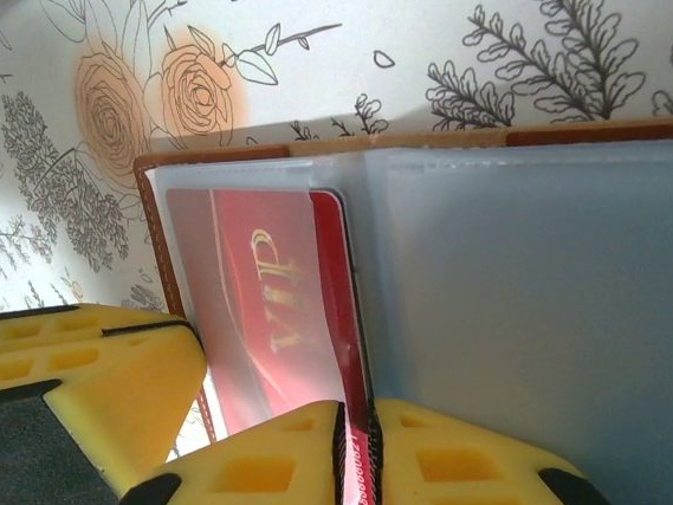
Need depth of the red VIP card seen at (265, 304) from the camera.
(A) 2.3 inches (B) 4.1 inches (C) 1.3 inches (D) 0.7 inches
(B)
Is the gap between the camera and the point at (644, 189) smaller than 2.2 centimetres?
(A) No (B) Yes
(A)
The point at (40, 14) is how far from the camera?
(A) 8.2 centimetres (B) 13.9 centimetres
(B)
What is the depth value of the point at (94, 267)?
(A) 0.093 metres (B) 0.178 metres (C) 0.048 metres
(B)
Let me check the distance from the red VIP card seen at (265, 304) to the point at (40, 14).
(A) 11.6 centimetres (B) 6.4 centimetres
(A)
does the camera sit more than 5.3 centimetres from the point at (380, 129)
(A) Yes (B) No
(A)
